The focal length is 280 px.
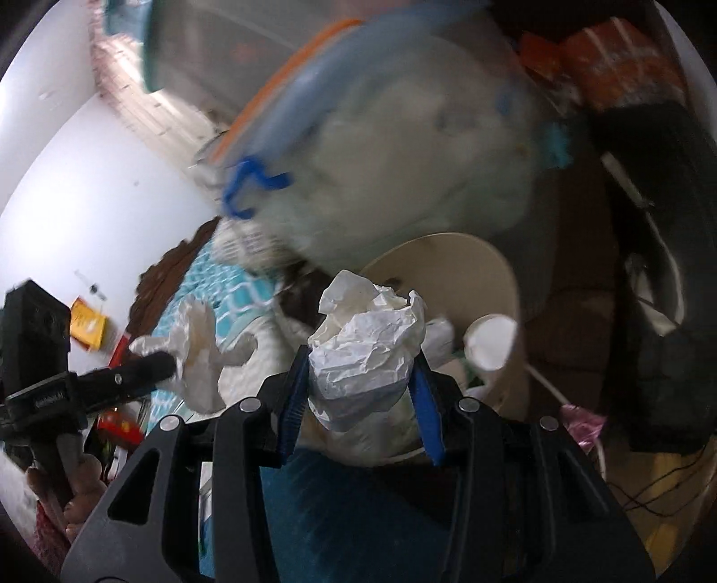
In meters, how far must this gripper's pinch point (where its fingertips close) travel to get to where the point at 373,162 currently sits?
0.165

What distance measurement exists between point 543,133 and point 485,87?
367 millimetres

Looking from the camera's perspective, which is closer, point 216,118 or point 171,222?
point 216,118

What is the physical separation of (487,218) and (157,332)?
233.2 cm

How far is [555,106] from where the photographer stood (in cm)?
47.1

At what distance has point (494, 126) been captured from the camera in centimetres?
19.4

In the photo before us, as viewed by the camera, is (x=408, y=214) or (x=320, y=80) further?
(x=408, y=214)

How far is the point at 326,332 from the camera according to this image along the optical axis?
0.116 metres

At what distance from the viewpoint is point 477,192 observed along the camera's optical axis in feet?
0.695

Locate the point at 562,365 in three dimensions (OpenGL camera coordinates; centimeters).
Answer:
(25.4, -9.5, -26.5)

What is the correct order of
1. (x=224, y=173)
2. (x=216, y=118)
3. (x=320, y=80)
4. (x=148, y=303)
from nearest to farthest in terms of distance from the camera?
(x=320, y=80), (x=224, y=173), (x=216, y=118), (x=148, y=303)

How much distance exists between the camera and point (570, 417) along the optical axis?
0.208m

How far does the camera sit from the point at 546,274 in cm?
31.5

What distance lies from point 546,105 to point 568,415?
71.6cm

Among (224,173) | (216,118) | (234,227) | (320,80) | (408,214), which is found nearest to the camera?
(320,80)

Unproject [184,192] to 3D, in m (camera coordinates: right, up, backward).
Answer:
(-1.589, 0.885, -2.058)

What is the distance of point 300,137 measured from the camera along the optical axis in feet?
0.673

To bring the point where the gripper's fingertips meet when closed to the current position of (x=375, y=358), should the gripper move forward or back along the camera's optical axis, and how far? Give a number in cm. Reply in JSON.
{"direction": "back", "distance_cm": 3.1}

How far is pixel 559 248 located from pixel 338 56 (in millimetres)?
406

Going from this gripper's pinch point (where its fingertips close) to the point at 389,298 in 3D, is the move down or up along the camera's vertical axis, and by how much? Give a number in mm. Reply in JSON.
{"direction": "up", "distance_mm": 32}

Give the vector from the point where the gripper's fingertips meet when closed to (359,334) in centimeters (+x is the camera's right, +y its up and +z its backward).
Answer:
(-0.1, 1.9, 2.6)

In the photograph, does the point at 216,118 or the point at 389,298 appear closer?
the point at 389,298

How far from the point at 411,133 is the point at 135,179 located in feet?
8.965

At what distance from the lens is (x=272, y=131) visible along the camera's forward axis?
199 mm

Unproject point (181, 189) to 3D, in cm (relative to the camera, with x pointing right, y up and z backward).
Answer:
(-162.1, 91.0, -203.4)

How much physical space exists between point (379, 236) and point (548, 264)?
0.798 ft

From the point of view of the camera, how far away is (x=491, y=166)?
0.659 feet
